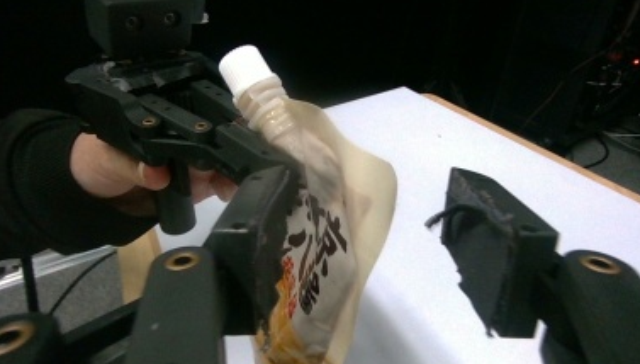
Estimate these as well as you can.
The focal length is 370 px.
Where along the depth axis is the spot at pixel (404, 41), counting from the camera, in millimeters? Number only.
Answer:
1434
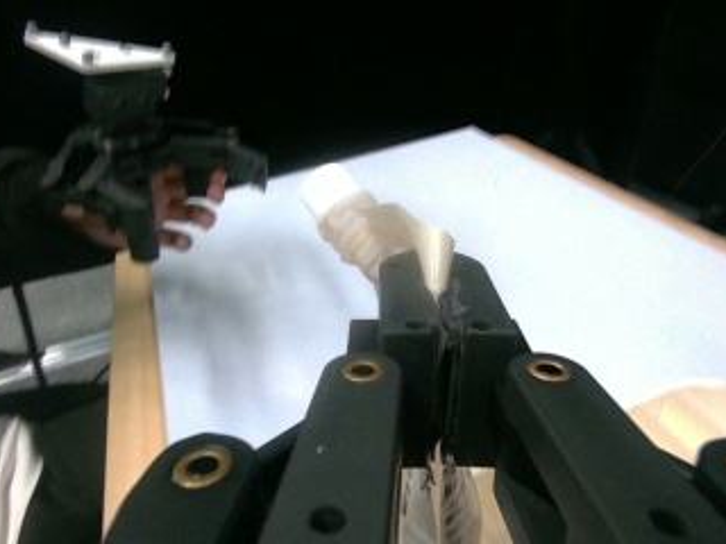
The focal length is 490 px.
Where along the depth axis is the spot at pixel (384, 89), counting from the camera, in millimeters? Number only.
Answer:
1297
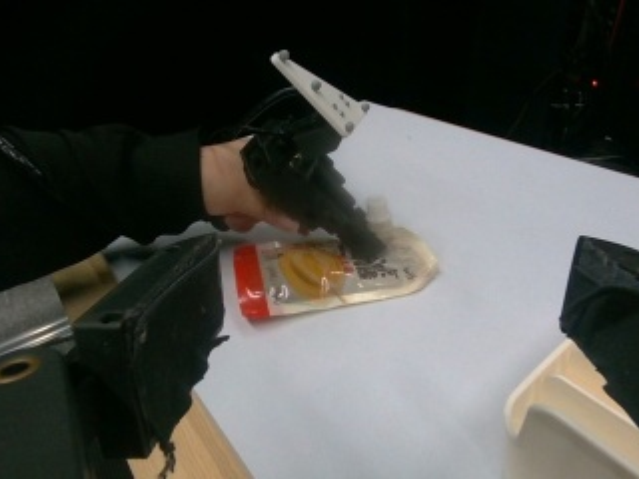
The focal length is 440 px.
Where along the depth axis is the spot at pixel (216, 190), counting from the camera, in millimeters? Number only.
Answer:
341
